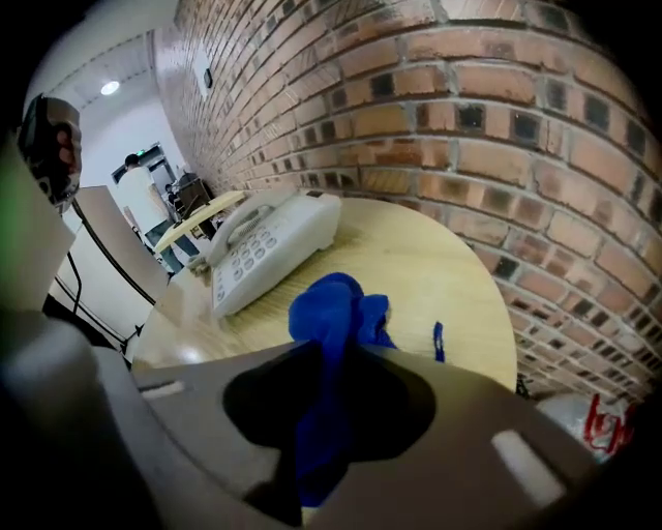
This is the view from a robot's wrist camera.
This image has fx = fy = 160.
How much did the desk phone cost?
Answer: The photo doesn't show a price for the phone, so I can't tell.
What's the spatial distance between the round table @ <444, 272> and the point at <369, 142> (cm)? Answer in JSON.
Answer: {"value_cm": 28.0}
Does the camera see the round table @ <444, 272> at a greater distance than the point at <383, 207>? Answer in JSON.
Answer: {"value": false}
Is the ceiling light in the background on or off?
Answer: It's on
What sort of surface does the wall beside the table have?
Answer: Brickwork with visible mortar lines
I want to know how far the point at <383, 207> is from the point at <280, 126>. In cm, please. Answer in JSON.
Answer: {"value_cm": 40.4}
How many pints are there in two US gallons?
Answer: 16 pints
